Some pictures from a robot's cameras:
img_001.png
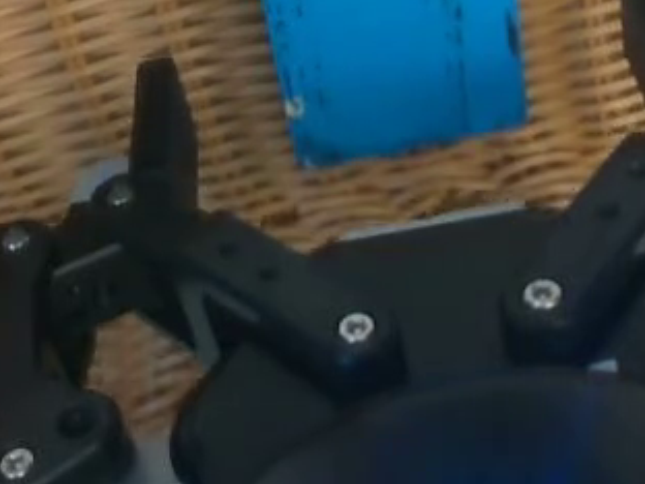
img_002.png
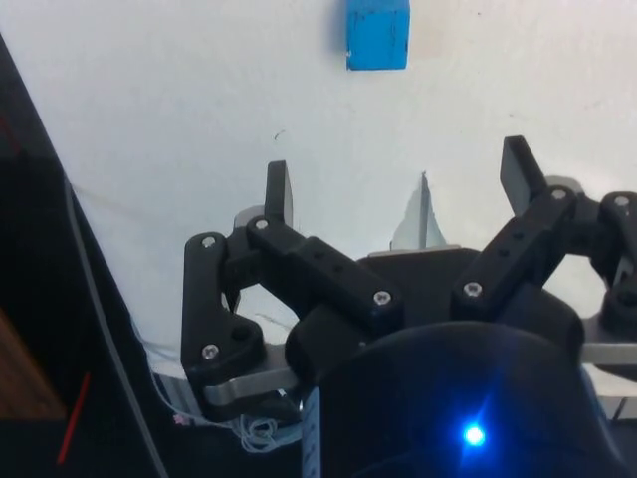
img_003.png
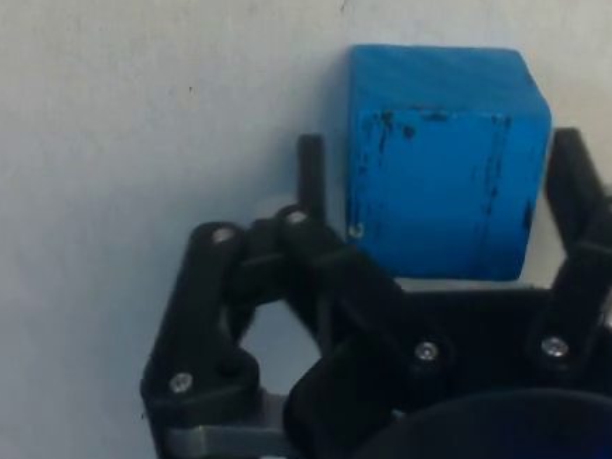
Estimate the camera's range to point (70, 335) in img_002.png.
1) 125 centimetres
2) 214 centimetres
1) 125 centimetres
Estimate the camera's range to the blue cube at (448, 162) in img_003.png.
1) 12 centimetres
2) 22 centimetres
2) 22 centimetres
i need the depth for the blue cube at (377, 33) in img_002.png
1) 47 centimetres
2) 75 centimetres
1) 47 centimetres
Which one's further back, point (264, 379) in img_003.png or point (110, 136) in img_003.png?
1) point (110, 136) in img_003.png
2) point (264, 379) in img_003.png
2) point (264, 379) in img_003.png
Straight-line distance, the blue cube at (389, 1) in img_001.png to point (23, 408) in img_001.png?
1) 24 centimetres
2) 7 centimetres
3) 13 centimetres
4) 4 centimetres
3) 13 centimetres
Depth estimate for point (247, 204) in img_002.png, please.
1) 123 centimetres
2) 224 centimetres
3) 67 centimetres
3) 67 centimetres
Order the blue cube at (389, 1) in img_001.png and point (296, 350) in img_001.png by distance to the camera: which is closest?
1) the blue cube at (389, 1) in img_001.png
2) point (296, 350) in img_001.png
2) point (296, 350) in img_001.png
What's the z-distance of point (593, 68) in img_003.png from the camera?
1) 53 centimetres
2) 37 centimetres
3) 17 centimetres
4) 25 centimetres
4) 25 centimetres
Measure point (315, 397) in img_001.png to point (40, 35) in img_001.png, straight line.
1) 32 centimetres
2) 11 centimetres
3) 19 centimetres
3) 19 centimetres
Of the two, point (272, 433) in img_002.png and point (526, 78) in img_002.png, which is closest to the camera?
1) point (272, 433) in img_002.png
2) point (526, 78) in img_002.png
2) point (526, 78) in img_002.png
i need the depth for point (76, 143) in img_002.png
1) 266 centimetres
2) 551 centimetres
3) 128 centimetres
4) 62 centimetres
4) 62 centimetres
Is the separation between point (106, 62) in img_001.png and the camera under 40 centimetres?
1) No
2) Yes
2) Yes
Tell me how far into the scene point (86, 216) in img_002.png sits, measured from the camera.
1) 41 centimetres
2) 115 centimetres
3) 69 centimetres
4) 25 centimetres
3) 69 centimetres
